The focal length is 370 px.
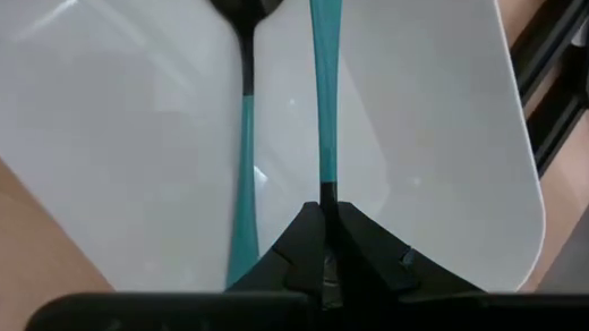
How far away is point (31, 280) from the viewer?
0.140 m

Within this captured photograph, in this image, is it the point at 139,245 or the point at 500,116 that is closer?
the point at 500,116

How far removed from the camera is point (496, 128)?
0.133m

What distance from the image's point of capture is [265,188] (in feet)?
0.567

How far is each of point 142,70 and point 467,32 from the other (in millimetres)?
119

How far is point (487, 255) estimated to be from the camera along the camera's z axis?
6.34 inches

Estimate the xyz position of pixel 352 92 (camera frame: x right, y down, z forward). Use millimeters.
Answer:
(29, -37, 185)

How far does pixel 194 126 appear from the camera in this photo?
0.154 metres

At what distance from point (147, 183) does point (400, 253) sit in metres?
0.114

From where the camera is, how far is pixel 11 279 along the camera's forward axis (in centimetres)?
13.7

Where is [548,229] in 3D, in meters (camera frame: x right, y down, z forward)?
(0.208, 0.052, 0.301)

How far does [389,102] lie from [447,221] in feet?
0.207

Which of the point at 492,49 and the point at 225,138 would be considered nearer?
the point at 492,49

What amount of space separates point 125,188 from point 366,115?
11.9 cm

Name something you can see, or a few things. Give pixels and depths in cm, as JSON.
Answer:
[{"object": "white bin", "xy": [459, 118], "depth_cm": 14.4}, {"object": "teal handle", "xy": [246, 163], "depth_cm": 16.4}, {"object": "teal-handled utensil", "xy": [322, 73], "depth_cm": 10.4}]

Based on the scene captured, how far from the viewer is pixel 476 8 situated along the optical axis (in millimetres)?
112

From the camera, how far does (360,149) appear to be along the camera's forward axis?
19.4cm

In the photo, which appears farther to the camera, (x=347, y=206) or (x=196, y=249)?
(x=196, y=249)
